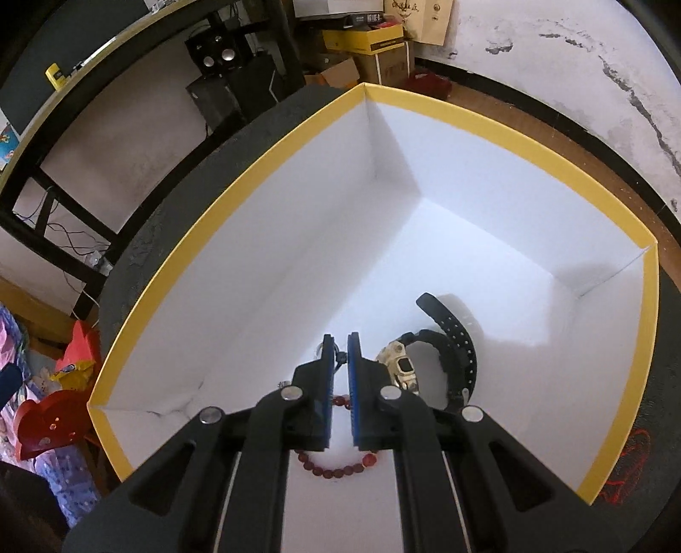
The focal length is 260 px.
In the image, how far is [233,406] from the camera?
0.186m

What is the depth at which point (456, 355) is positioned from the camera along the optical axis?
0.158 metres

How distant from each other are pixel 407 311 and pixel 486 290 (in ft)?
0.227

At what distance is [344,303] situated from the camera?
20.6cm

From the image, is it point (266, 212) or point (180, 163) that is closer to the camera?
point (266, 212)

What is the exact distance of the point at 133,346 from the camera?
0.120 metres

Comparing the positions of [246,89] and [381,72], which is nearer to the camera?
[246,89]

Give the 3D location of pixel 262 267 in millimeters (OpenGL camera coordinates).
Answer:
(-59, 9, -190)

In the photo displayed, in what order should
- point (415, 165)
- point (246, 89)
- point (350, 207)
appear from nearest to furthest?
point (415, 165), point (350, 207), point (246, 89)

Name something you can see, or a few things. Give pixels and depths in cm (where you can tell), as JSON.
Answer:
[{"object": "watch", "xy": [402, 368], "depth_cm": 13.8}, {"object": "bracelet", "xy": [338, 472]}]

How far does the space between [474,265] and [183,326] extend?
0.745ft

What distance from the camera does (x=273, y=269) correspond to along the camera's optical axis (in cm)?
20.3

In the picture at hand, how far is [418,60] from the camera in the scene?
41.45 inches

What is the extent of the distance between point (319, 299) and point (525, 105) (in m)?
1.472

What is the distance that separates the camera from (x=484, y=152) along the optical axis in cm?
14.3

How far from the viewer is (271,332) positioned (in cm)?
20.6

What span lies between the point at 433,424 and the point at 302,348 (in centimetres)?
14.5

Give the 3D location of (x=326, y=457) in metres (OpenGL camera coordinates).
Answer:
(-0.012, -0.131, -0.160)
